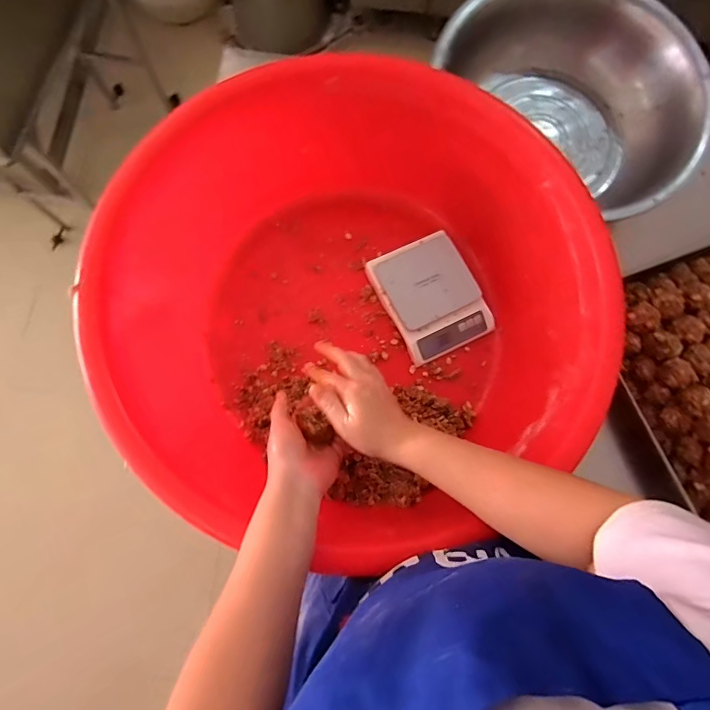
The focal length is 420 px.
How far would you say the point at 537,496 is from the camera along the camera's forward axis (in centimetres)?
39.5

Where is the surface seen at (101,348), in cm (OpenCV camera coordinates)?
(-28.6, -0.7, 47.2)

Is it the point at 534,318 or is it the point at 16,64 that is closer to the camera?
the point at 534,318

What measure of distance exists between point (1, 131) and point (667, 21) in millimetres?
1487

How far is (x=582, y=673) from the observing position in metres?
0.19

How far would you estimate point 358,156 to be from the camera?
2.226ft

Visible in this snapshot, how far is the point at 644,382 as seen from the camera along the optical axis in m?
0.64

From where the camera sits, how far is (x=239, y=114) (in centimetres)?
59.8

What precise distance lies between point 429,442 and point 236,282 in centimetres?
42.1

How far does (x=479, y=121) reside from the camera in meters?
0.59

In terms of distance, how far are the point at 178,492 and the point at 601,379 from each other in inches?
19.19

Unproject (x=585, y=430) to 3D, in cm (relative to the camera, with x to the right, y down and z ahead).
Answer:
(25.9, 8.4, 46.9)

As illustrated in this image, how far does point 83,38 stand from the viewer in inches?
65.09

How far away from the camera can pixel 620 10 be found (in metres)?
0.73

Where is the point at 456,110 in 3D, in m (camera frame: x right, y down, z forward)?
(0.144, -0.348, 0.595)

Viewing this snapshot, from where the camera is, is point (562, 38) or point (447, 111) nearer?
point (447, 111)

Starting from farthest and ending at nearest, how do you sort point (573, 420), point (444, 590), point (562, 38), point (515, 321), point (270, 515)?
point (562, 38) > point (515, 321) > point (573, 420) > point (270, 515) > point (444, 590)

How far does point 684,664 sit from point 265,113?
0.71 metres

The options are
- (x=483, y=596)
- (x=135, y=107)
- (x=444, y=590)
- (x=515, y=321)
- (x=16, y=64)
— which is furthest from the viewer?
(x=135, y=107)

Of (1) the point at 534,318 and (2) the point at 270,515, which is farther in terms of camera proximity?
(1) the point at 534,318

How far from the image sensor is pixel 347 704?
0.22m

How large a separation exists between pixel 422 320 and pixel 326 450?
0.27m

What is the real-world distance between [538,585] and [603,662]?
42mm
